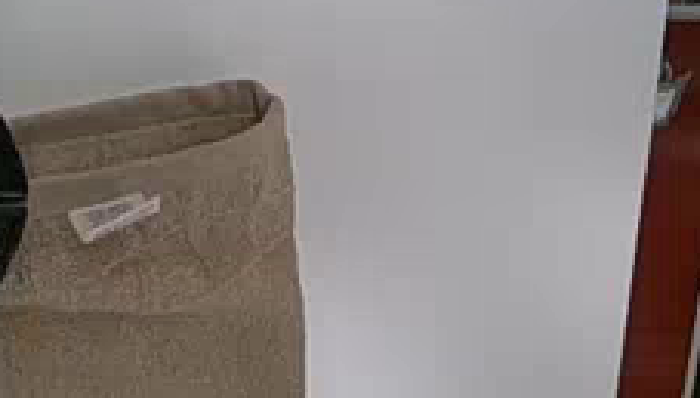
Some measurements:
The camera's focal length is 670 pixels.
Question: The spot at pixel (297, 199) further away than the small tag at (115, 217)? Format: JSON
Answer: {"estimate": true}

